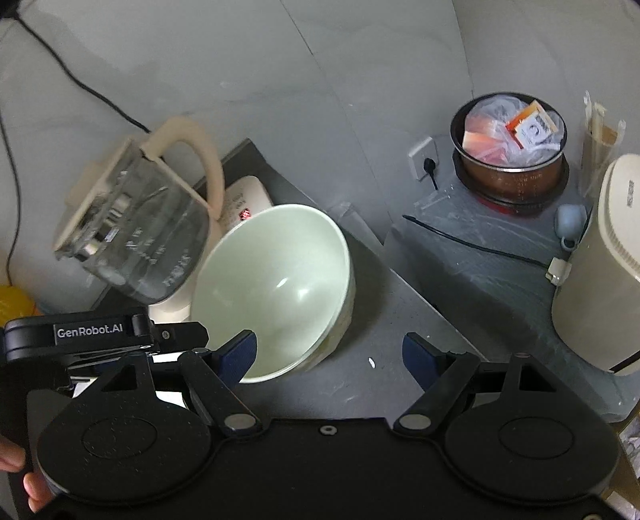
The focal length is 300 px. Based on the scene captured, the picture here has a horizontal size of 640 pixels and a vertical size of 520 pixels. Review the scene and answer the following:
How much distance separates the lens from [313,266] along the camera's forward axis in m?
0.260

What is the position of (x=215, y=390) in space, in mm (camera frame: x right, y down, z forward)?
(-28, 32, 66)

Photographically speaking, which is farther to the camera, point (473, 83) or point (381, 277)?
point (473, 83)

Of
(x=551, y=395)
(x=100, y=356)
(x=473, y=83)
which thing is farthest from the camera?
(x=473, y=83)

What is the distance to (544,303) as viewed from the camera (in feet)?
1.263

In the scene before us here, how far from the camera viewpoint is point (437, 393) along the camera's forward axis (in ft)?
0.217

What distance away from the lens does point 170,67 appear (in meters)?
0.285

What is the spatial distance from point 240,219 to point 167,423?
0.321 m

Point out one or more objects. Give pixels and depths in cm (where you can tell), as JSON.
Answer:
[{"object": "copper pot", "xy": [512, 183], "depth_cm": 41.1}, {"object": "small blue cup", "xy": [570, 224], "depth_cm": 37.7}, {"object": "green bowl", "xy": [276, 288], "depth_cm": 27.7}, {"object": "cream appliance", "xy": [600, 272]}]

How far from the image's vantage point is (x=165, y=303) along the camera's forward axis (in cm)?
30.2

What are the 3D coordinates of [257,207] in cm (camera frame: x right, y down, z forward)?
(-8.7, -7.1, 34.6)

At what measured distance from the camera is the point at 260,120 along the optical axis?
41.1 cm

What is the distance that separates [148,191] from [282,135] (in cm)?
27.2

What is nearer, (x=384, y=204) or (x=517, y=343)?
(x=517, y=343)

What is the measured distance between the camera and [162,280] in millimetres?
272

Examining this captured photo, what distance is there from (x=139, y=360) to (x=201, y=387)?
0.087ft

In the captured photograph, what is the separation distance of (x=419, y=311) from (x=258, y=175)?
312 mm

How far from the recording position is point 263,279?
10.81 inches
